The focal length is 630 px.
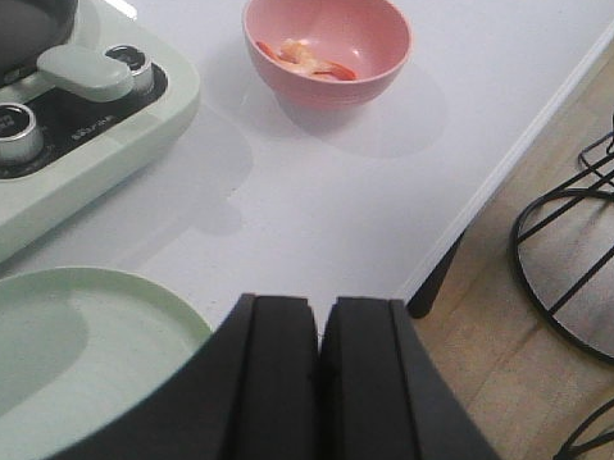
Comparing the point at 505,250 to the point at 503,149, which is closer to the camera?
the point at 503,149

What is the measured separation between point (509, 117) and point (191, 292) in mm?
318

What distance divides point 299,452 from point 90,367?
1.033 ft

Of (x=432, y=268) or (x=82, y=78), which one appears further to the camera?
(x=432, y=268)

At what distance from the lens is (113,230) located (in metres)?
0.424

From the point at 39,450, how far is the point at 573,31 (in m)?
0.595

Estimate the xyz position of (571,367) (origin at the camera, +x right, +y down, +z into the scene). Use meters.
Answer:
(0.575, 0.298, 1.379)

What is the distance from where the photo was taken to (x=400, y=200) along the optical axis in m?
0.472

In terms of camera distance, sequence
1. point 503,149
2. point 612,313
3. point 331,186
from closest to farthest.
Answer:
point 331,186
point 503,149
point 612,313

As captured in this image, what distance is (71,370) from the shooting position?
361mm

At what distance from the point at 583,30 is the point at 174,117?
1.483 feet

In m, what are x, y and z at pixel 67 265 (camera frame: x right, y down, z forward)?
(-0.151, 0.022, 0.403)

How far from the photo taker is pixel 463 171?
0.498 metres

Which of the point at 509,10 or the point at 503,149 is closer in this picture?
the point at 503,149

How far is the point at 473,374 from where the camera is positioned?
52.66 inches

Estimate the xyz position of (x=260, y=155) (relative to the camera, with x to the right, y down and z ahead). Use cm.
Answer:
(-3.5, -5.7, 48.0)

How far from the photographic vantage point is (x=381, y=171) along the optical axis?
486mm

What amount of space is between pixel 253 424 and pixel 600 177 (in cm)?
180.5

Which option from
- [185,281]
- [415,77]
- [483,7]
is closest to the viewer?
[185,281]

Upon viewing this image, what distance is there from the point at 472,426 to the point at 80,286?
33.9 centimetres

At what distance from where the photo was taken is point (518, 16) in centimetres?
63.5

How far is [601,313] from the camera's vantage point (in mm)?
1472

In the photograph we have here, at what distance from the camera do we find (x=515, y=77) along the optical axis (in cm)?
57.6
